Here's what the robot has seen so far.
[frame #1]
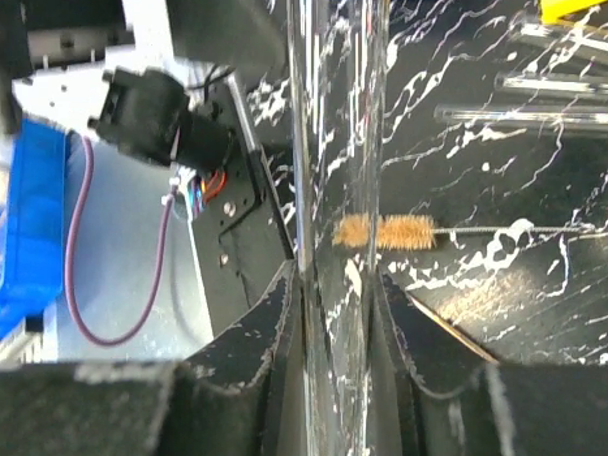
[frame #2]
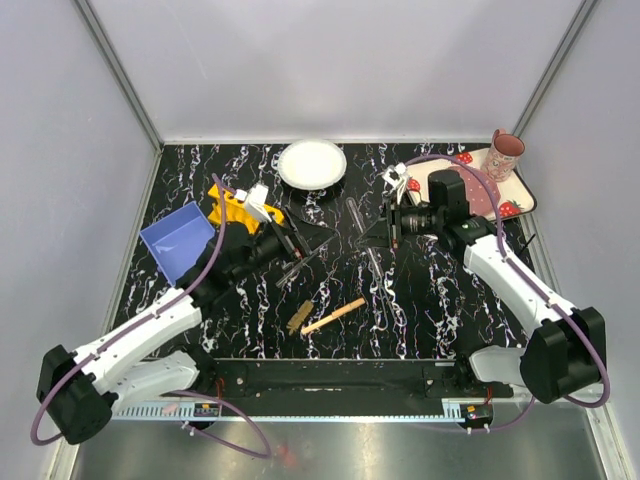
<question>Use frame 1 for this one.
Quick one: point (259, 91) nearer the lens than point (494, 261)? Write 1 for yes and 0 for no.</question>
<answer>0</answer>
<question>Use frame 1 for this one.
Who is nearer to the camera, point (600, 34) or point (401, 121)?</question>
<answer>Going with point (600, 34).</answer>
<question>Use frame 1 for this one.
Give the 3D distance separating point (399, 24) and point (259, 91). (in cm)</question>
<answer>About 19.1 cm apart.</answer>
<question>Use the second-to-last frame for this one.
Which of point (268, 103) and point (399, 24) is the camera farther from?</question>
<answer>Farther: point (268, 103)</answer>
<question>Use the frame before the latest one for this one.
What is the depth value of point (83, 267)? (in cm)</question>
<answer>79.1 cm, roughly.</answer>
